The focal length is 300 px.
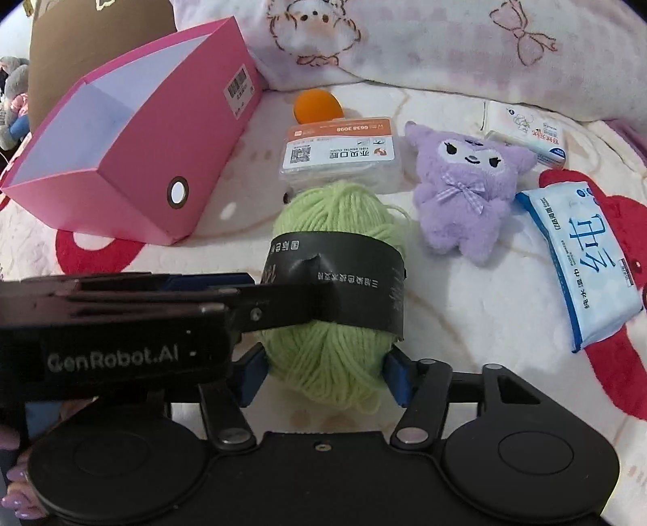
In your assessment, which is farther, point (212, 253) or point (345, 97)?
point (345, 97)

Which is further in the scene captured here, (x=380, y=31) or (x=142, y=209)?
(x=380, y=31)

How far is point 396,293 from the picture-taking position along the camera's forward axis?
13.3 centimetres

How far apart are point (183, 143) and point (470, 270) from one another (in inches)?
8.93

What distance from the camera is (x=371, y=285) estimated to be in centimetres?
13.1

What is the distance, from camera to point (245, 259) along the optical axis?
21.6cm

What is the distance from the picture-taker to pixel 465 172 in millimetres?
171

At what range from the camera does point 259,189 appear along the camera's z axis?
0.240 m

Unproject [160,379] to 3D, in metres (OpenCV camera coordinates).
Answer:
(-0.041, 0.025, 0.066)

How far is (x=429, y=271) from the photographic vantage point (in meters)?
0.186

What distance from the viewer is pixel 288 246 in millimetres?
138

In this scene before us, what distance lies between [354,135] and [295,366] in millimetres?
166

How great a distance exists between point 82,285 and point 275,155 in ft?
0.640

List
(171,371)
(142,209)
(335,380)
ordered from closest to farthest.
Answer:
(171,371), (335,380), (142,209)

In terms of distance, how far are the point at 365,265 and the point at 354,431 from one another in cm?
9.5

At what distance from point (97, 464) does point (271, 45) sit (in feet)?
1.141

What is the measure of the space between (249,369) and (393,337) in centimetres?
6.3

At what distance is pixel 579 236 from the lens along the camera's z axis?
15.3 cm

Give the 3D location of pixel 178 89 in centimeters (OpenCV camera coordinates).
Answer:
(-10.6, -14.1, 17.1)

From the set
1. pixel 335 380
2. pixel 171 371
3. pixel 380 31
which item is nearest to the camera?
pixel 171 371

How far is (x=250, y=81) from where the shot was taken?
0.257 metres

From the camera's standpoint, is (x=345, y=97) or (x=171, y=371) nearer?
(x=171, y=371)

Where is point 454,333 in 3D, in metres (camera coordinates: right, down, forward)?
(0.079, 0.032, 0.167)
